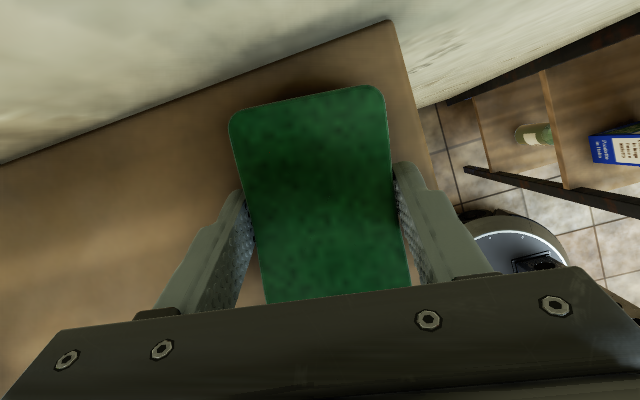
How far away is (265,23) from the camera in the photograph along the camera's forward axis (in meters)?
0.118

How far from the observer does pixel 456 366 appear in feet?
0.160

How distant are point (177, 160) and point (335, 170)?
0.297 ft

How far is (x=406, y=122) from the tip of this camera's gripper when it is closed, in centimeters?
5.3

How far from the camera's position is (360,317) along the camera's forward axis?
60mm

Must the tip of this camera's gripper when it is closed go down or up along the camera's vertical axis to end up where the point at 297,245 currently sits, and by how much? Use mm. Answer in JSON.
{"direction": "down", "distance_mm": 22}

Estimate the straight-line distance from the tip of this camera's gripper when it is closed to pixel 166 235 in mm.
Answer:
92

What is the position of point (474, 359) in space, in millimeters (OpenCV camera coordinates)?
(23, 24, 49)

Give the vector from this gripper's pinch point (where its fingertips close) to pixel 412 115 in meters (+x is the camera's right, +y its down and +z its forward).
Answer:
(0.043, -0.038, 0.002)

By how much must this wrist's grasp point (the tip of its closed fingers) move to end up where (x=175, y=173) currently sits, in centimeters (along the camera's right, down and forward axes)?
(-7.8, -1.1, 1.9)

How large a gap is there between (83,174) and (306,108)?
135 mm

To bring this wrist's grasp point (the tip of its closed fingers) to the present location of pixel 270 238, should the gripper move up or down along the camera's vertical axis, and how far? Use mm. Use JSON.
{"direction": "down", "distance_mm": 19}

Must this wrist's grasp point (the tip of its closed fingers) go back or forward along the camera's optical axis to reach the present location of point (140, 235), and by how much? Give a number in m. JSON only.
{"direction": "forward", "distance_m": 0.027}

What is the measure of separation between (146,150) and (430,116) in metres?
1.368

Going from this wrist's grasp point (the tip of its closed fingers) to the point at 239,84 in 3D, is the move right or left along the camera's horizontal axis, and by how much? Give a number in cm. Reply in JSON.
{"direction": "left", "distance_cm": 4.1}

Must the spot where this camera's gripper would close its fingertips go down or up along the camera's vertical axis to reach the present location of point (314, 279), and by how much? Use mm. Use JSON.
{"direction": "down", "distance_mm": 37}

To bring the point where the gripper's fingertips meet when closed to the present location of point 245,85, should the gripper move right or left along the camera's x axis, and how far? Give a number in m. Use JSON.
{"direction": "left", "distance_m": 0.038}

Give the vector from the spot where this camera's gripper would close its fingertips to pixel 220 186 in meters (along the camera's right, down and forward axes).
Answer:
(-0.054, -0.004, 0.018)

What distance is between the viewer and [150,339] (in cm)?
6.6

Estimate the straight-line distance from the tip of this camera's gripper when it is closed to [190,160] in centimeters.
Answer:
7.3
